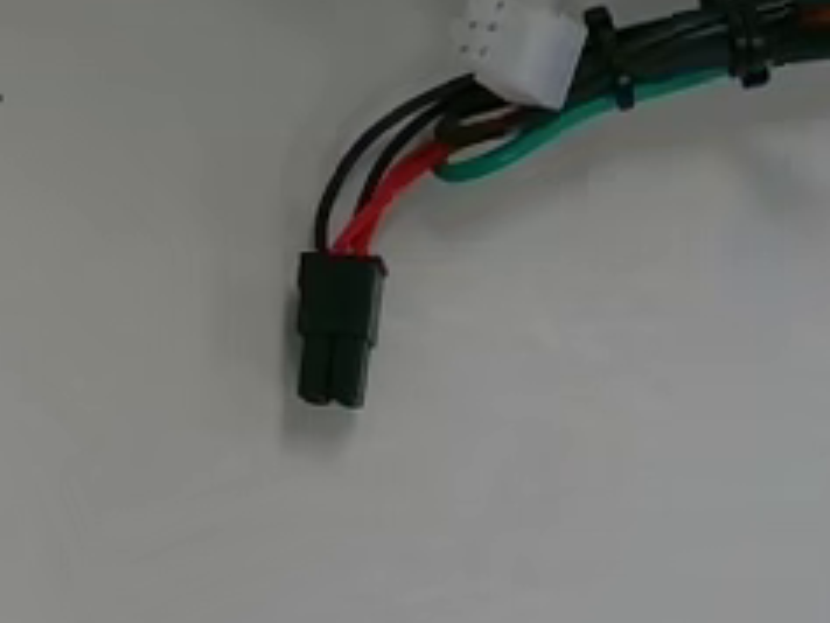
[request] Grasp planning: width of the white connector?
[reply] ~1.5 centimetres.
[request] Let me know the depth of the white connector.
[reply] ~22.1 centimetres.
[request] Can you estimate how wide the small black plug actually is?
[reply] ~1.3 centimetres.
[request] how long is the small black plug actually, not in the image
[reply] ~2.5 centimetres.
